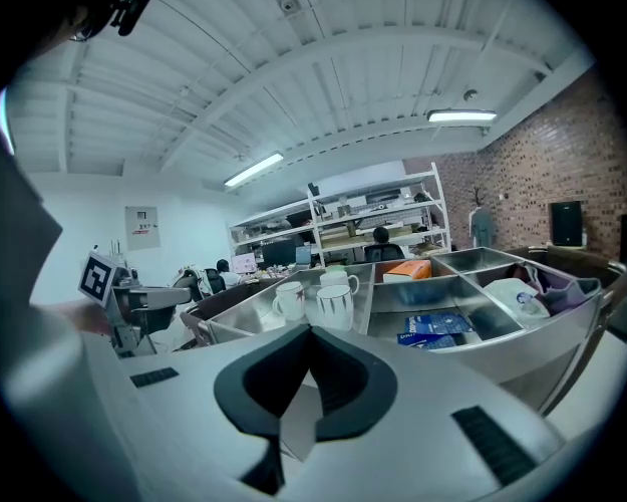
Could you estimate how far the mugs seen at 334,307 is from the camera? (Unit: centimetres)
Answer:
29.2 cm
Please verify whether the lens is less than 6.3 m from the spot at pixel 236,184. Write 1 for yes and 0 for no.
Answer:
1
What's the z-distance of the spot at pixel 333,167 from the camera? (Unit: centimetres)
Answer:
275.0 cm
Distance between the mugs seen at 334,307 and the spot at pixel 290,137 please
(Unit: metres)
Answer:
2.654 m
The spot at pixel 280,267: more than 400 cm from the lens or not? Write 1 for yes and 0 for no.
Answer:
0
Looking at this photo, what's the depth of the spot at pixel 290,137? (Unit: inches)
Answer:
81.2 in
